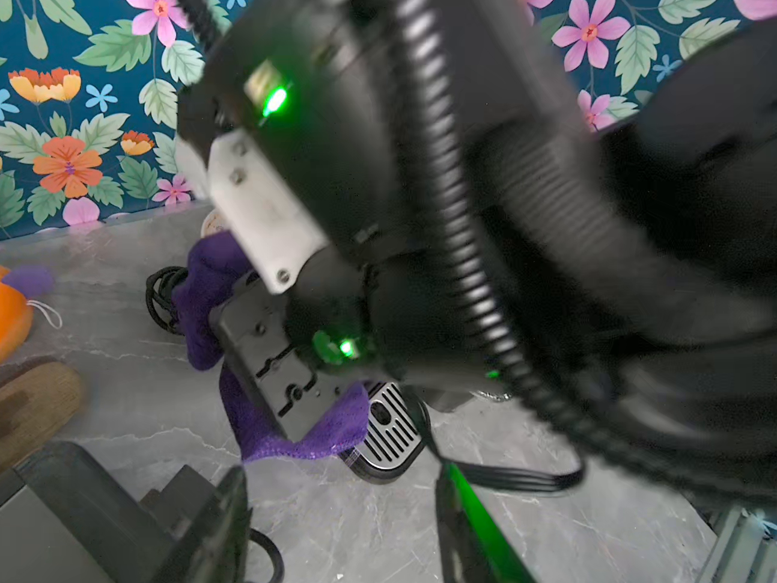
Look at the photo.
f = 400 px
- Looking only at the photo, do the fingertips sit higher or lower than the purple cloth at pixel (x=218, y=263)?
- lower
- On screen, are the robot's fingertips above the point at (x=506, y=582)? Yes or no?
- yes
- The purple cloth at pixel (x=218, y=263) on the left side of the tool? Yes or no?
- yes
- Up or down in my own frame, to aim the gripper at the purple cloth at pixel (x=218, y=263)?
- down
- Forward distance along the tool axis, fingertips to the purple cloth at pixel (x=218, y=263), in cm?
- 14.3 cm
